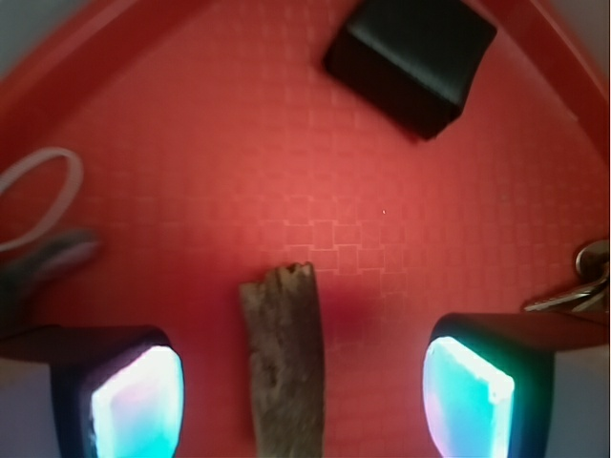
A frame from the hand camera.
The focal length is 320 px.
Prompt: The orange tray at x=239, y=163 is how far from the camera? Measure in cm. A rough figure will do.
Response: 10cm

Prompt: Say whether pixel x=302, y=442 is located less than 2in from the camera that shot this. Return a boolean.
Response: False

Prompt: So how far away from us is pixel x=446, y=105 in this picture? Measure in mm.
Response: 95mm

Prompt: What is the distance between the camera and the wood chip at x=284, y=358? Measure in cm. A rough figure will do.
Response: 9cm

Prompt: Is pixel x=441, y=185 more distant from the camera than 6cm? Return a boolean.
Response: True

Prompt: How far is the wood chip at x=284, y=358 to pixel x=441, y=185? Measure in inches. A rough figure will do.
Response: 3in

